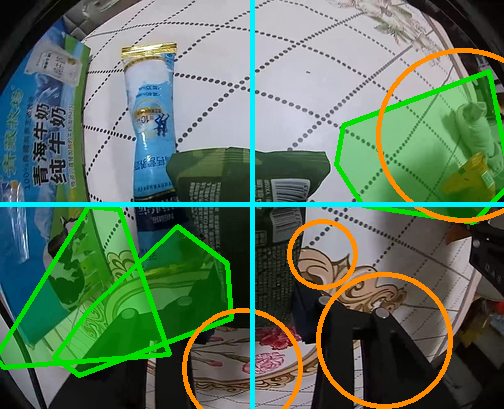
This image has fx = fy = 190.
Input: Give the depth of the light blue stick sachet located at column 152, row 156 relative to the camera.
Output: 0.093 m
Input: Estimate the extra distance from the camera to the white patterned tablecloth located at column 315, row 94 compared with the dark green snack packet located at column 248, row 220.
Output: 0.021 m
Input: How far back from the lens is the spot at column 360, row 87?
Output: 0.085 m
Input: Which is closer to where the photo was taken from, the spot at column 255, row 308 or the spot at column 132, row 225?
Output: the spot at column 255, row 308
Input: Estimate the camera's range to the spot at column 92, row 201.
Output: 0.102 m
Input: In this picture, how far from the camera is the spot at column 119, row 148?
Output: 0.095 m
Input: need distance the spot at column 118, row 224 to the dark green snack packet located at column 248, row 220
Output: 0.096 m
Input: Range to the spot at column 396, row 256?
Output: 0.103 m
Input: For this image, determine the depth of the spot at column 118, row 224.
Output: 0.105 m
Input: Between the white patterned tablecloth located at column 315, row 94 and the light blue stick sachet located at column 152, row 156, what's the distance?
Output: 0.096 m
